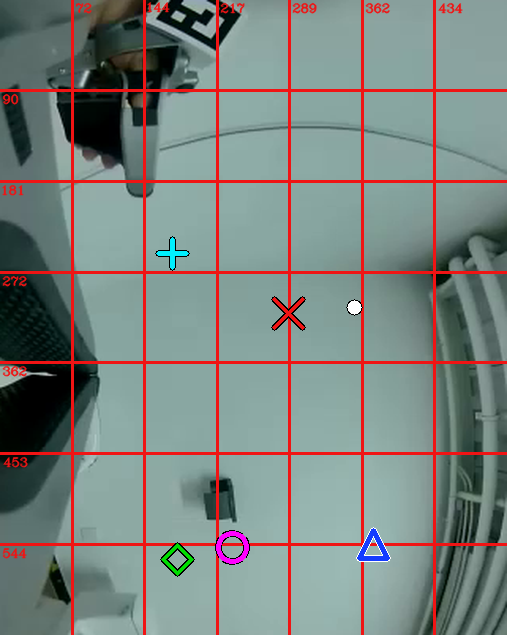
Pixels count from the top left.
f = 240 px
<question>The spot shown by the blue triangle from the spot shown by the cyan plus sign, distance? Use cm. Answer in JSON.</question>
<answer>{"answer_cm": 194.8}</answer>
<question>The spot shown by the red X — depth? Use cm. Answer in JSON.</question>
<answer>{"answer_cm": 129.2}</answer>
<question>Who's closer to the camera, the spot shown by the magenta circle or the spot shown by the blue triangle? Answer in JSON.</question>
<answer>{"answer": "spot shown by the magenta circle"}</answer>
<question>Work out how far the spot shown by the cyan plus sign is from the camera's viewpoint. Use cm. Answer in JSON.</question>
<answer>{"answer_cm": 108.0}</answer>
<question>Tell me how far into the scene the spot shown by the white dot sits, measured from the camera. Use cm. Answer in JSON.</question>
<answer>{"answer_cm": 140.8}</answer>
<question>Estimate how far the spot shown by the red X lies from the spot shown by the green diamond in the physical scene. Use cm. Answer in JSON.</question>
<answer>{"answer_cm": 140.2}</answer>
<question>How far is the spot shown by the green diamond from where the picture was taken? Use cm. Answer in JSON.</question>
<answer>{"answer_cm": 72.8}</answer>
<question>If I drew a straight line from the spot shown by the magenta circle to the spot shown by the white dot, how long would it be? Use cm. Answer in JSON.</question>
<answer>{"answer_cm": 147.3}</answer>
